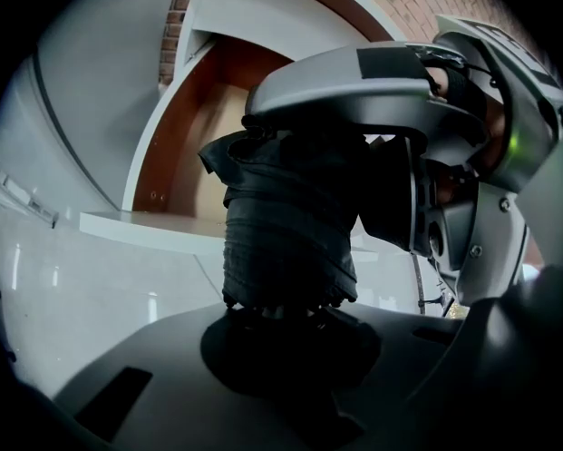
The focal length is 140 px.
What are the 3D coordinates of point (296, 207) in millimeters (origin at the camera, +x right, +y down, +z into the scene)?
(7, -8, 62)

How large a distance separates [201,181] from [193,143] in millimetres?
67

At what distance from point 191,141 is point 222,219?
142 millimetres

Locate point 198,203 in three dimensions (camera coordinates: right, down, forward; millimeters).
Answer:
(-129, -34, 194)

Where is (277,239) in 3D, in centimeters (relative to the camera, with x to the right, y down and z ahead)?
(-0.2, 0.6, 6.0)

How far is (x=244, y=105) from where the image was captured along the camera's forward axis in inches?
8.34

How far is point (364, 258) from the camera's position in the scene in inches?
5.85

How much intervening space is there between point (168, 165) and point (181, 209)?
0.218ft

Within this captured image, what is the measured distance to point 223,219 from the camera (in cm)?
21.1

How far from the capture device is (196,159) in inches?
7.42

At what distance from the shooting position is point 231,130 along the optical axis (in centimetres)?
20.7

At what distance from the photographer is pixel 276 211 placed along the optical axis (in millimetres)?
62

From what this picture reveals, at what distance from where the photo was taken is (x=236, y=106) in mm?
206

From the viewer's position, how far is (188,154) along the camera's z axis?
0.599ft

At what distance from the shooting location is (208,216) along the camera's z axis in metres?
0.200
